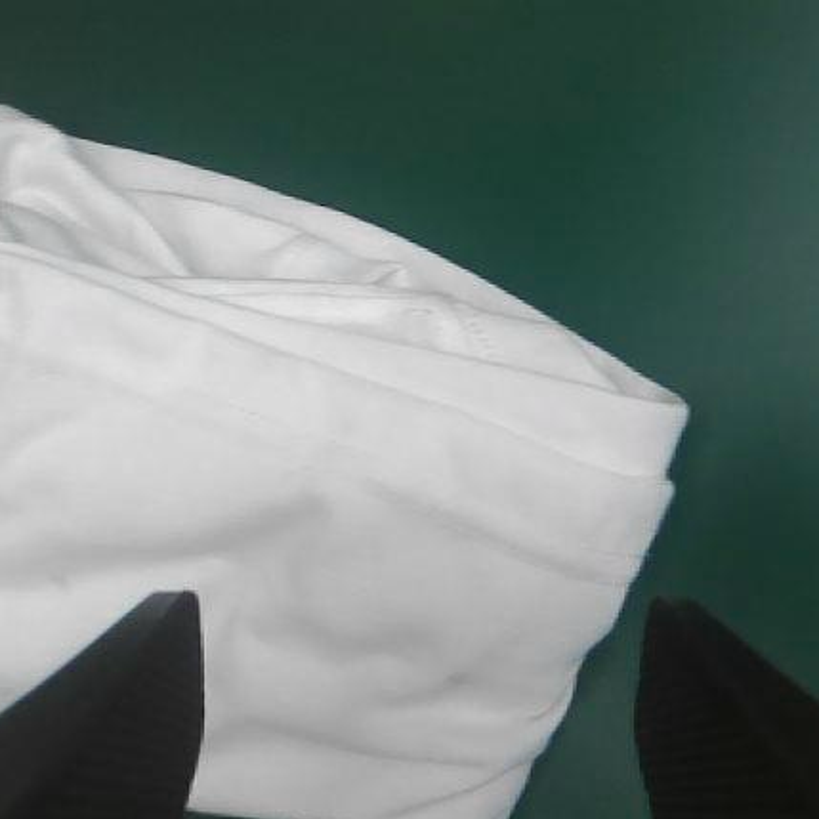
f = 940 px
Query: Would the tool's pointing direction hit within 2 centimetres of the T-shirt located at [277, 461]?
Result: No.
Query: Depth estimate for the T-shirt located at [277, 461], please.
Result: About 20.6 centimetres.
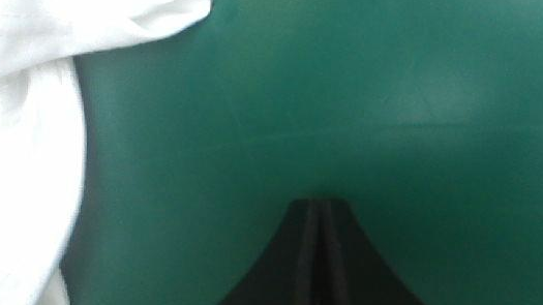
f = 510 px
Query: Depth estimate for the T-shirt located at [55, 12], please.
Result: About 13.1 centimetres.
